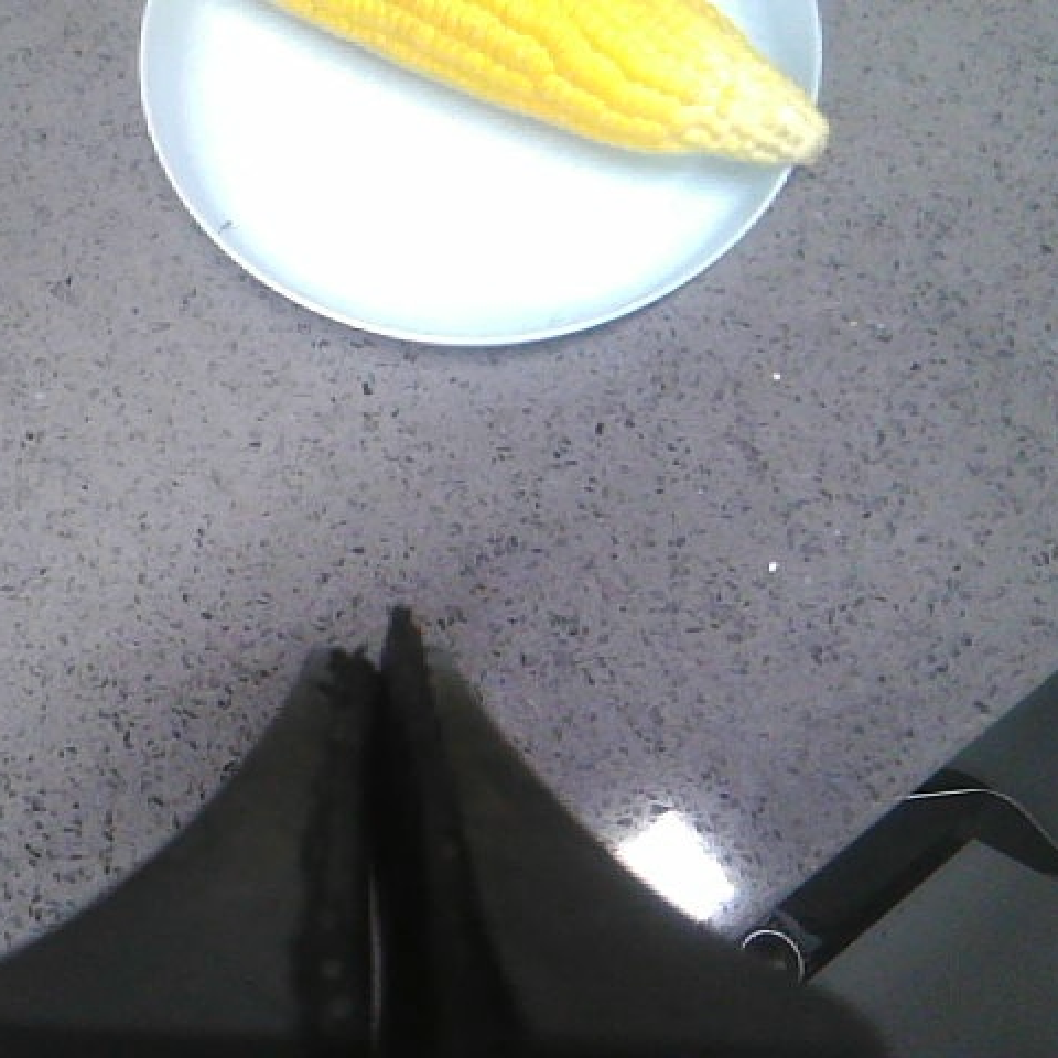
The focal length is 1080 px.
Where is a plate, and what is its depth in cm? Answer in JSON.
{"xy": [413, 210], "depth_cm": 30.0}
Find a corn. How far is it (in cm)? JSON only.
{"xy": [642, 76], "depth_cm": 26.4}
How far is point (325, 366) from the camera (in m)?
0.291
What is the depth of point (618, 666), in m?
0.262
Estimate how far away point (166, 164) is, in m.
0.288
